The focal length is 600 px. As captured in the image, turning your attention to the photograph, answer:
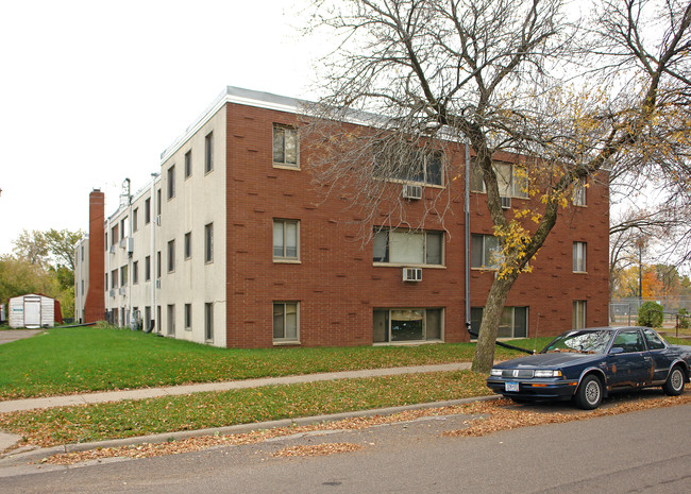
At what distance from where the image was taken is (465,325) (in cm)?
2288

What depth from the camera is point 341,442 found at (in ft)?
25.9

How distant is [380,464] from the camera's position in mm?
6641

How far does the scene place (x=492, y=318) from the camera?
44.3ft

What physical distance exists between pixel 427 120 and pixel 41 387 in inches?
376

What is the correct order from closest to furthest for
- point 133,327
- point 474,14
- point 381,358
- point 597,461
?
point 597,461 → point 474,14 → point 381,358 → point 133,327

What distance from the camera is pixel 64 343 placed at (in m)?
19.4

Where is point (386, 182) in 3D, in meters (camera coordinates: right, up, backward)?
(0.96, 1.51, -14.05)

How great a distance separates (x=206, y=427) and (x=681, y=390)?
361 inches

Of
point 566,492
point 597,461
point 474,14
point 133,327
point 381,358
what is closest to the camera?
point 566,492

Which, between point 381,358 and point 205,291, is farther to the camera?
point 205,291

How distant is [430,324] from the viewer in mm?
22438

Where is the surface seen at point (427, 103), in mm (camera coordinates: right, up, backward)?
(1793, 3124, -13109)

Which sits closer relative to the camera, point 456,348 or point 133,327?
point 456,348

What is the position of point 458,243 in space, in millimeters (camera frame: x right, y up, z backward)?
(4312, 121, -22938)

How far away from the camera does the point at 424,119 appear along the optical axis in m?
13.4

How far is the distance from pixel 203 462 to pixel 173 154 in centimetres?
1954

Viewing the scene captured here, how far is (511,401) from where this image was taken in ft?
36.3

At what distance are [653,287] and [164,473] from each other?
72621mm

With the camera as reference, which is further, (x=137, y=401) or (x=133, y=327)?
(x=133, y=327)

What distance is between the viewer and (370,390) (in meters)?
11.4

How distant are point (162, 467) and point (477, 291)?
18.1 metres

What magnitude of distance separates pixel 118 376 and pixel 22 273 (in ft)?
182
